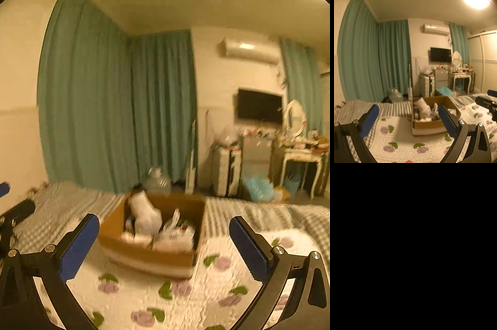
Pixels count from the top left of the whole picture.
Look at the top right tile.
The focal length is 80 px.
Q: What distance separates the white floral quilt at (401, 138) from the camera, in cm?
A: 27.3 cm
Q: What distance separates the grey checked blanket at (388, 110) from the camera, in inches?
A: 18.1 in
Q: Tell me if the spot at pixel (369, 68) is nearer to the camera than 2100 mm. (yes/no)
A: yes
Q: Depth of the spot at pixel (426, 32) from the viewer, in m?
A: 1.984 m
